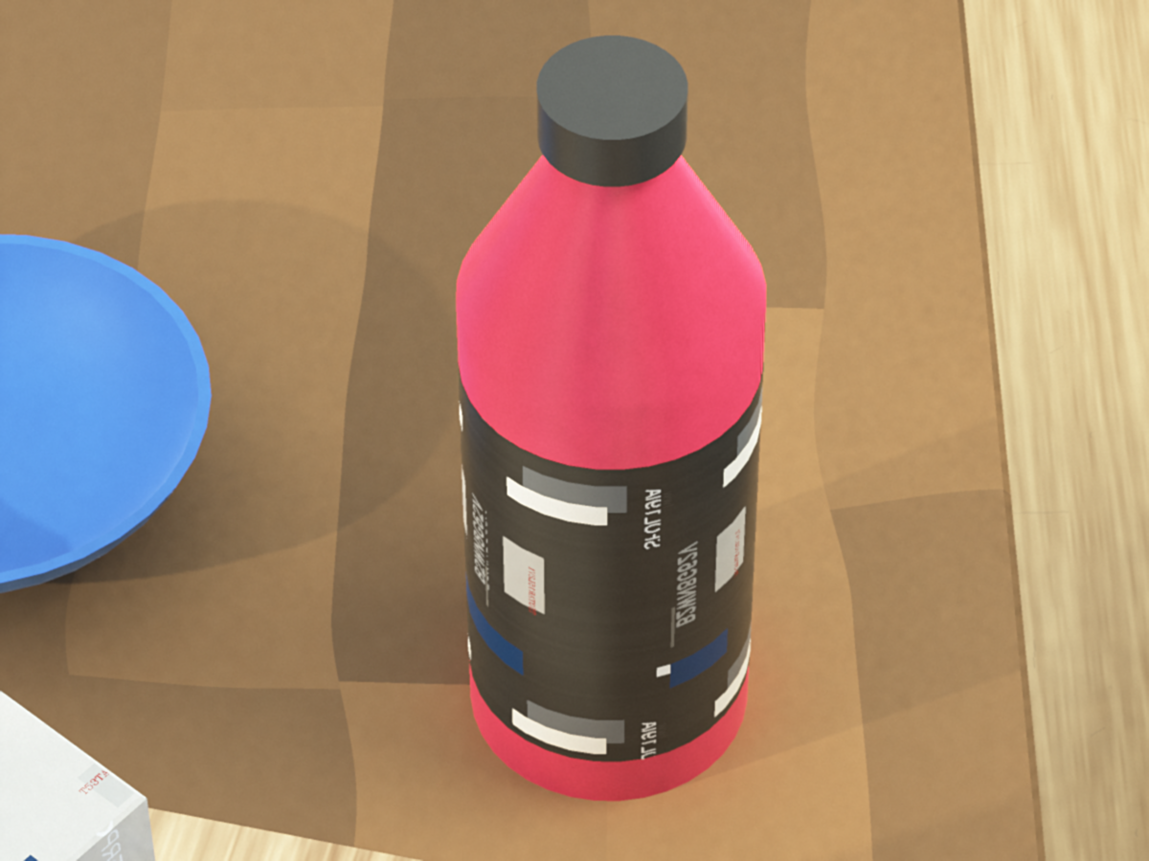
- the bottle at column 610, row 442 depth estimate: 32.1 inches
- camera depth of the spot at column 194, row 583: 37.4 inches
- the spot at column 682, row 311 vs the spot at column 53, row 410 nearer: the spot at column 682, row 311
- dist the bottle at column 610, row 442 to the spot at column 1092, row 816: 43.1 inches
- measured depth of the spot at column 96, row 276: 38.7 inches
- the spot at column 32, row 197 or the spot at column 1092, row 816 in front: the spot at column 32, row 197
